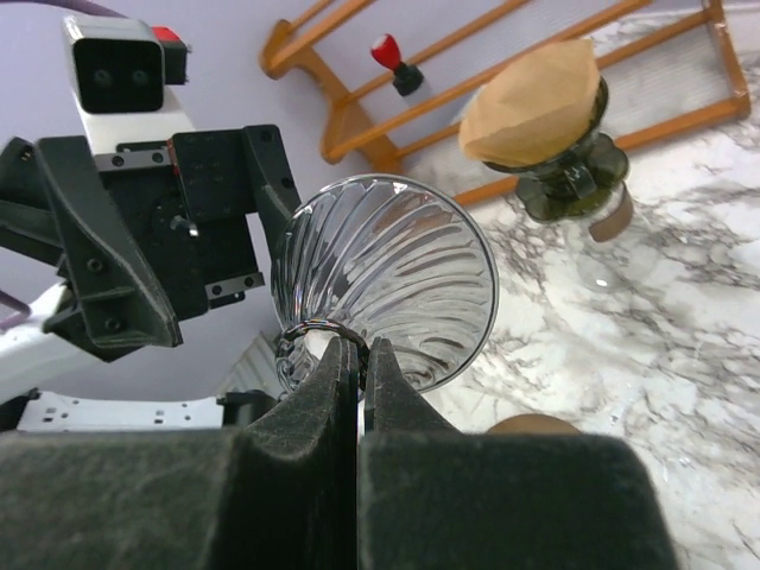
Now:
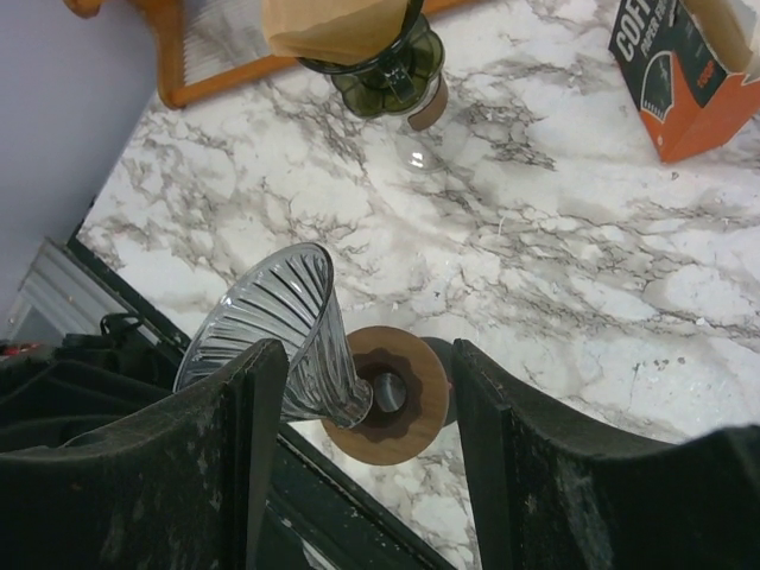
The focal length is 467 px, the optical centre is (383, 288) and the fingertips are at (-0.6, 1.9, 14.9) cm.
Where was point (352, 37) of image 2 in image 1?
[536, 144]
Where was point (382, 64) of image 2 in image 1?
[564, 163]
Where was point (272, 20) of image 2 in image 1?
[468, 135]
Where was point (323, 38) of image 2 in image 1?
[509, 144]
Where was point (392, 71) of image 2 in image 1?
[573, 169]
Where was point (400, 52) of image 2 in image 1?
[582, 155]
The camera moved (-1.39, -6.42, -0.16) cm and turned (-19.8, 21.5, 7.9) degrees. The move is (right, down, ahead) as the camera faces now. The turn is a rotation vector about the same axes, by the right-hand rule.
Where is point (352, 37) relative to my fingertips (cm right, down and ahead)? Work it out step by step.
Same point in image 1: (536, 144)
Lens distortion: small
Without the rotation = (536, 144) rotated by (19.8, -21.5, -7.9) degrees = (329, -63)
Shift in y = -63 − 37 = -100 px
Pixels from centre = -63 − 288 = -351 px
Depth = (focal length × move down − pixels from centre × move ahead) ÷ shift = (467 × (-6.42) − (-351) × (-0.16)) ÷ (-100) = (-2998.14 − 56.16) ÷ (-100) = -3054.3 ÷ (-100) = 30.5 cm
Right of the camera ≈ -2.1 cm
Down from the camera ≈ -16.5 cm
Offset = (right, down, depth) − fingertips = (-2.1, -16.5, 30.5) − (-0.6, 1.9, 14.9) = (-1.5, -18.4, 15.6) cm
Between the fingers? no
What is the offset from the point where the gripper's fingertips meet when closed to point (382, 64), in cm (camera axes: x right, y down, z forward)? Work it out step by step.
Same point in image 1: (564, 163)
Lens distortion: small
Without the rotation = (564, 163) rotated by (19.8, -21.5, -7.9) degrees = (361, -36)
Shift in y = -36 − 64 = -100 px
Pixels from centre = -36 − 288 = -324 px
Depth = (focal length × move down − pixels from centre × move ahead) ÷ shift = (467 × (-6.42) − (-324) × (-0.16)) ÷ (-100) = (-2998.14 − 51.84) ÷ (-100) = -3049.98 ÷ (-100) = 30.5 cm
Right of the camera = (x − centre x) × depth ÷ focal length = (382 − 383) × 30.5 ÷ 467 = -0.1 cm
Down from the camera = (y − centre y) × depth ÷ focal length = (64 − 288) × 30.5 ÷ 467 = -14.6 cm
Offset = (right, down, depth) − fingertips = (-0.1, -14.6, 30.5) − (-0.6, 1.9, 14.9) = (0.5, -16.5, 15.6) cm
Between the fingers? no
